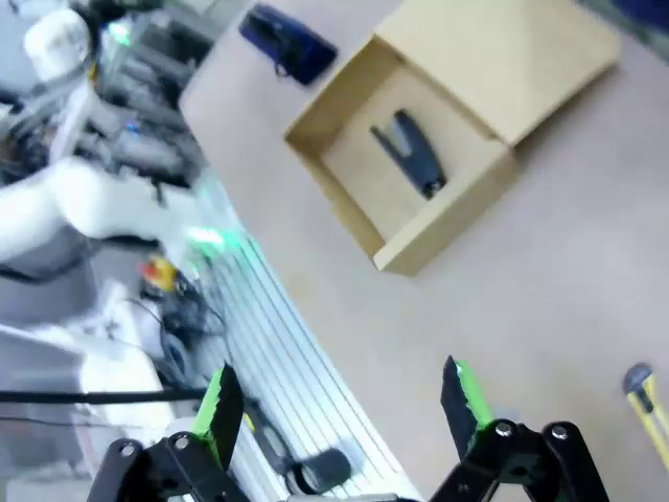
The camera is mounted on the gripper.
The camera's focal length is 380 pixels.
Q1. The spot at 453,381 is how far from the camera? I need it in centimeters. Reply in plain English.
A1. Depth: 12.6 cm.

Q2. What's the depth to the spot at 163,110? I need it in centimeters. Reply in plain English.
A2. Its depth is about 207.2 cm.

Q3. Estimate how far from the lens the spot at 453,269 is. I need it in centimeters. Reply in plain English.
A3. 43.1 cm.

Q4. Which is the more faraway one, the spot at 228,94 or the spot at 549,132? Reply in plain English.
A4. The spot at 228,94 is more distant.

